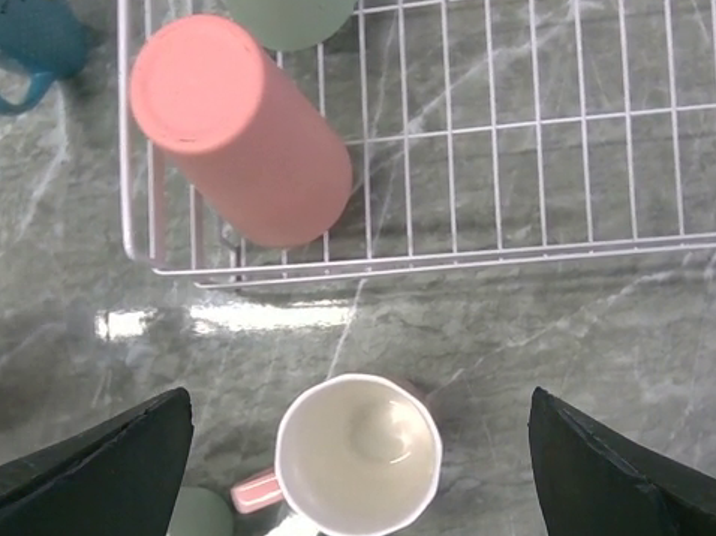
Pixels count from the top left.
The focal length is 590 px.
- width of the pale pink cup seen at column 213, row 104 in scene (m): 0.06
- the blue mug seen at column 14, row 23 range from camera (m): 0.36
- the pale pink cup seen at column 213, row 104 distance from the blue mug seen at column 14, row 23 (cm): 23
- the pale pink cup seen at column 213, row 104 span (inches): 5
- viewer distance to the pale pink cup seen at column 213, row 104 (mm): 239
